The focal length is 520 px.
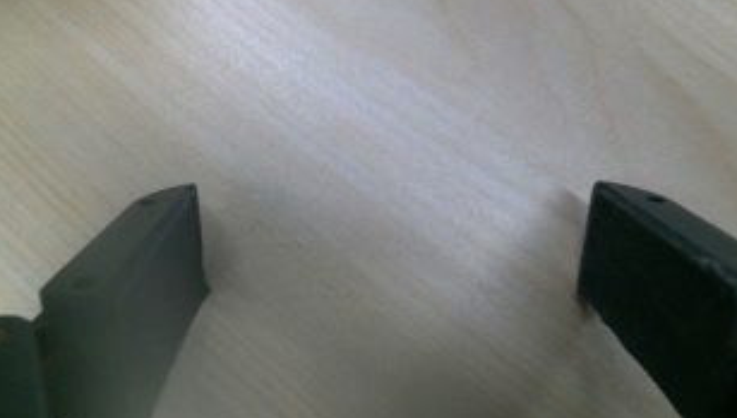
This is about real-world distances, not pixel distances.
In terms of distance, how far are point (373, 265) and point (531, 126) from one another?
0.146ft

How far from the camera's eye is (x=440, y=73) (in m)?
0.11

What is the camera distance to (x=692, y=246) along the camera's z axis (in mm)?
70

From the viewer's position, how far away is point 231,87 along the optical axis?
110 mm

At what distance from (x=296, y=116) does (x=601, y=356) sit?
0.259ft

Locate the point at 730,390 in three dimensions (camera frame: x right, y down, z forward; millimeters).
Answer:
(43, 21, 65)

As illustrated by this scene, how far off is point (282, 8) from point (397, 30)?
0.03 meters

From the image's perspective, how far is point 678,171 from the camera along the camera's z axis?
0.364ft

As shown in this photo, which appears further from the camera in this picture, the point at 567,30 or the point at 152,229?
the point at 567,30

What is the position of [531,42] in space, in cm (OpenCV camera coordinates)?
(3.5, -3.6, 11.2)

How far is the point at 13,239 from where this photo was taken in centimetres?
10.6

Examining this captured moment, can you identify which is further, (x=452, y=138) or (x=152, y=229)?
(x=452, y=138)

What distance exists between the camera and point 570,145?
11.1 centimetres

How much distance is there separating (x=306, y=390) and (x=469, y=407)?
0.03m

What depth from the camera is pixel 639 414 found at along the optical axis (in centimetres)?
10.8

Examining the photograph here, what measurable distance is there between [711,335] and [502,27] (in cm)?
7.2

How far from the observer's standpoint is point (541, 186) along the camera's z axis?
0.361 ft

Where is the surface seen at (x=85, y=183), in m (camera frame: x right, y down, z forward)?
(-0.060, -0.005, 0.107)

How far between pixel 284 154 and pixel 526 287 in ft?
0.19

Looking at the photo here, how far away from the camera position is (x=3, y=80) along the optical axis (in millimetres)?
108

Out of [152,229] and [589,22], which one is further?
[589,22]
